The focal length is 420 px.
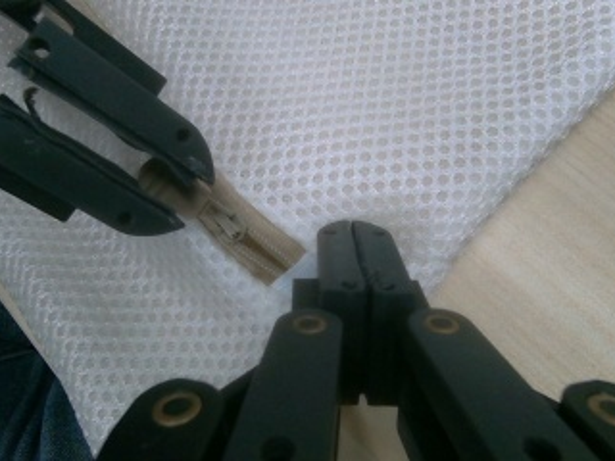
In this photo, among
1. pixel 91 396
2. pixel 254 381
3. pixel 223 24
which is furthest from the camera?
pixel 223 24

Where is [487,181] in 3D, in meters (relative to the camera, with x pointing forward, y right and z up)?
(0.111, 0.048, 0.013)

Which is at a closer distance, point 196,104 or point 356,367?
point 356,367

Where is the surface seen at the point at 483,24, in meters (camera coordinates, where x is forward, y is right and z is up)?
(0.120, 0.051, 0.060)

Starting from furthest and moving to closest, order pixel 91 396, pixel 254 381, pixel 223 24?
pixel 223 24
pixel 91 396
pixel 254 381

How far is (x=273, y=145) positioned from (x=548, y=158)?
0.076 m

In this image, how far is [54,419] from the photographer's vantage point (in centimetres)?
18.2

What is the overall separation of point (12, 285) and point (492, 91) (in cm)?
15.2

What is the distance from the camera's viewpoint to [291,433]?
47mm

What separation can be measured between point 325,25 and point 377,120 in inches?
1.38

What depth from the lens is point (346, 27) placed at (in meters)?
0.127

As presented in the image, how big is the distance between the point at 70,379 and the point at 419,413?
0.082 m

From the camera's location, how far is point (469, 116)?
0.116 m

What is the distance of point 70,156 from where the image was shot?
81 mm

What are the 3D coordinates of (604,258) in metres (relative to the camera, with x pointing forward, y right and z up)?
(0.107, 0.077, -0.007)

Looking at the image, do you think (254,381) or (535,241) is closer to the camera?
(254,381)

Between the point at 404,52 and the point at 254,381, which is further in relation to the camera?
the point at 404,52

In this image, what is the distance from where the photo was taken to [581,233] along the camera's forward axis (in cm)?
10.8

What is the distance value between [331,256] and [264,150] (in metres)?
0.053

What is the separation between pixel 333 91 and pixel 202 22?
5.0cm

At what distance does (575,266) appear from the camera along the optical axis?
0.107 m

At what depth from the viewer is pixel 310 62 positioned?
12.8cm

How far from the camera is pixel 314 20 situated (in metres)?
0.129
